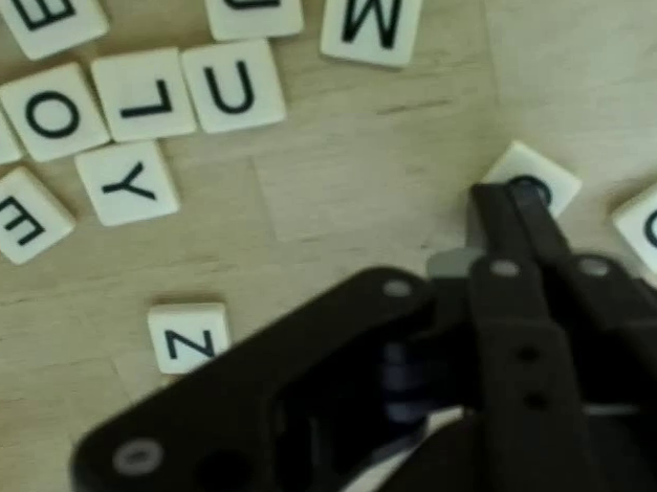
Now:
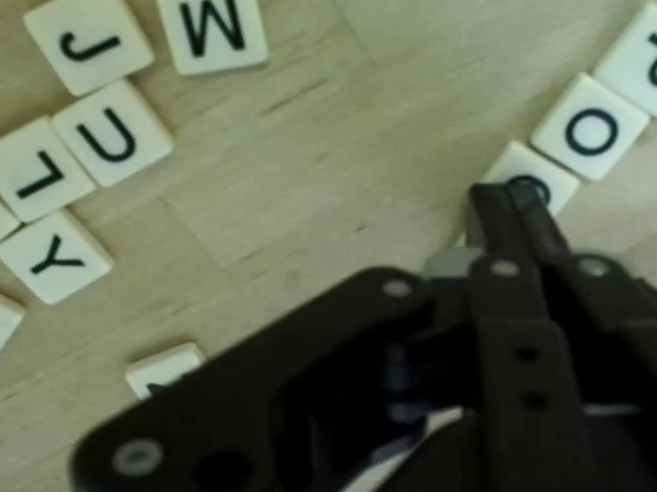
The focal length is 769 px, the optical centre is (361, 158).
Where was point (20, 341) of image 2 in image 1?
[58, 251]
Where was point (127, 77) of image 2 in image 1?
[269, 39]
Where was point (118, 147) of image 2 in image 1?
[236, 100]
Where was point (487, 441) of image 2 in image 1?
on the gripper
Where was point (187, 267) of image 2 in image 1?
[247, 231]
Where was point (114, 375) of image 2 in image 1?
[135, 310]
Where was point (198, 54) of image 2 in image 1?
[346, 40]
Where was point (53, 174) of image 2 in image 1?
[163, 105]
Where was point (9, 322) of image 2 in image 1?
[58, 230]
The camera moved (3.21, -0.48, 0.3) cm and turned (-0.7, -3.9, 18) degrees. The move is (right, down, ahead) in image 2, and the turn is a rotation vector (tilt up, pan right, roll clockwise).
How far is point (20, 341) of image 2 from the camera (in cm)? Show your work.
Match in image 1: (58, 251)
Lens distortion: small
With the camera's turn undone = (58, 251) rotated by (0.7, 3.9, -18) degrees = (157, 318)
Shift in x = 157 - 20 = 137 px
Pixels from centre = 157 - 361 = -204 px
Depth = (focal length * move right - pixels from centre * move ahead) / shift = (769 * 3.21 - (-204) * 0.3) / 137 = (2468.49 - (-61.2)) / 137 = 2529.69 / 137 = 18.5 cm
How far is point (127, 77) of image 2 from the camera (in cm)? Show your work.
Match in image 1: (269, 39)
Lens distortion: small
With the camera's turn undone = (269, 39) rotated by (0.7, 3.9, -18) degrees = (287, 56)
Shift in x = 287 - 127 = 160 px
Pixels from centre = 287 - 361 = -74 px
Depth = (focal length * move right - pixels from centre * move ahead) / shift = (769 * 3.21 - (-74) * 0.3) / 160 = (2468.49 - (-22.2)) / 160 = 2490.69 / 160 = 15.6 cm
